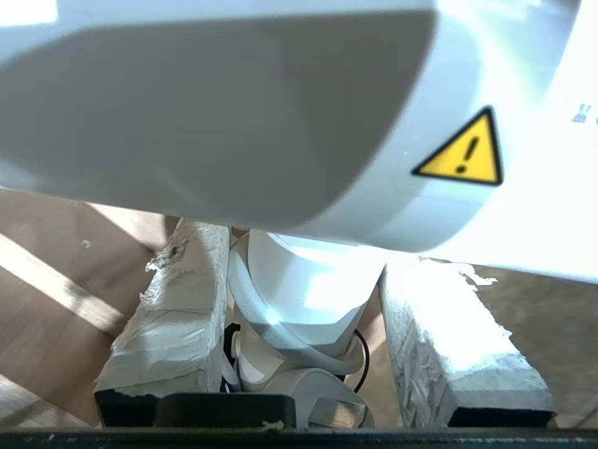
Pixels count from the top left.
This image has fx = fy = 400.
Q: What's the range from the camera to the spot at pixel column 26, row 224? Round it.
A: roughly 25 cm
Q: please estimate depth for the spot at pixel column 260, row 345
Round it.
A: roughly 12 cm
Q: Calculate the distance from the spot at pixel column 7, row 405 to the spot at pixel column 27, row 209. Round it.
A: roughly 14 cm
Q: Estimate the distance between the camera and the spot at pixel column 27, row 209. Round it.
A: roughly 26 cm
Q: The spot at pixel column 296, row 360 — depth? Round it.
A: roughly 12 cm
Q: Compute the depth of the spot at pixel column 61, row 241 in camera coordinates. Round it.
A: roughly 26 cm
